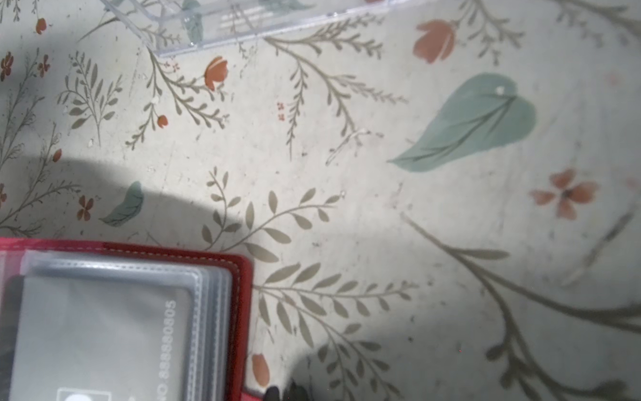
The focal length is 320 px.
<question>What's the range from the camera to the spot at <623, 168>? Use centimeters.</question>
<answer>About 7.7 cm</answer>
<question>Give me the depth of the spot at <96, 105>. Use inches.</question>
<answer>About 6.0 in</answer>
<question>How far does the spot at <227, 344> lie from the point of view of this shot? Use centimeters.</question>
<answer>About 9.6 cm</answer>
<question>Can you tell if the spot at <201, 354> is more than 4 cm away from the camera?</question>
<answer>Yes</answer>
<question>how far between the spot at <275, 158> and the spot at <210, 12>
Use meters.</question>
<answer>About 0.066 m</answer>
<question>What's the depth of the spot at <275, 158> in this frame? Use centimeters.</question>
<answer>About 11.0 cm</answer>
